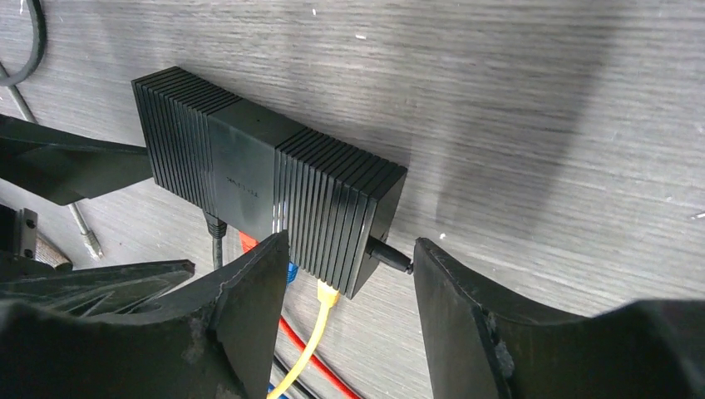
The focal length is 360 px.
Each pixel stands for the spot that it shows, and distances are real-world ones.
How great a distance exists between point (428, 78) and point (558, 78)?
4.2 cm

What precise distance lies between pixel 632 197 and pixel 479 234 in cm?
5.5

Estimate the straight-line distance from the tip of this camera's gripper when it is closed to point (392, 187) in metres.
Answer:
0.029

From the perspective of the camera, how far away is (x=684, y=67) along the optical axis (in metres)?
0.095

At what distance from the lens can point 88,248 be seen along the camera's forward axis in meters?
0.417

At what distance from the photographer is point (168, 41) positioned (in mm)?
188

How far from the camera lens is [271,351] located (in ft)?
0.401

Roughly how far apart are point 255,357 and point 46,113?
1.105ft

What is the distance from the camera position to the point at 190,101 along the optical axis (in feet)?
0.547

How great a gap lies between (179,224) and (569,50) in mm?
283

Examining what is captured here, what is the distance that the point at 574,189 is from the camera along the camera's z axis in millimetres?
125

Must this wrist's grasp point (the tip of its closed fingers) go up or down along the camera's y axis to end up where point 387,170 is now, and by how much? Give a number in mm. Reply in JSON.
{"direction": "up", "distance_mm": 29}

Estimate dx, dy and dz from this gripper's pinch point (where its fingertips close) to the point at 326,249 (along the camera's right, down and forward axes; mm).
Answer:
(-10, 6, 16)

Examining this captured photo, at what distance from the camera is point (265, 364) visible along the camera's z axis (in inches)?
4.49

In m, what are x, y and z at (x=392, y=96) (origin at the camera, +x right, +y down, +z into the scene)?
(0.015, -0.041, 0.141)

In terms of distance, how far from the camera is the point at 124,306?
0.186 meters

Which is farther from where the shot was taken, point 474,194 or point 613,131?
point 474,194

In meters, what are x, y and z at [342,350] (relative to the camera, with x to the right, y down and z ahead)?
(-0.009, 0.109, 0.262)

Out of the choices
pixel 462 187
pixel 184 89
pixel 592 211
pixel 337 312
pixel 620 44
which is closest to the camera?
pixel 620 44

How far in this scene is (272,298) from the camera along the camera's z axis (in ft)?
0.402

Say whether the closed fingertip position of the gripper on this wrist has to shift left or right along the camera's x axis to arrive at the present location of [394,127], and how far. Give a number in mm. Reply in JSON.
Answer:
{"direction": "right", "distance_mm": 19}

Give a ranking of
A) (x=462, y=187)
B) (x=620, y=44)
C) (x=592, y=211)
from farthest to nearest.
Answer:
(x=462, y=187)
(x=592, y=211)
(x=620, y=44)

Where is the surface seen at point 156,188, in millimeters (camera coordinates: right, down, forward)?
(-154, -10, 278)

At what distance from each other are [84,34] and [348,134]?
19.2cm

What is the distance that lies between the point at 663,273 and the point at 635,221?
23 mm

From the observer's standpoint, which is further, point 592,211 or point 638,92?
point 592,211

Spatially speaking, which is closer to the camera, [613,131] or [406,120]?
[613,131]
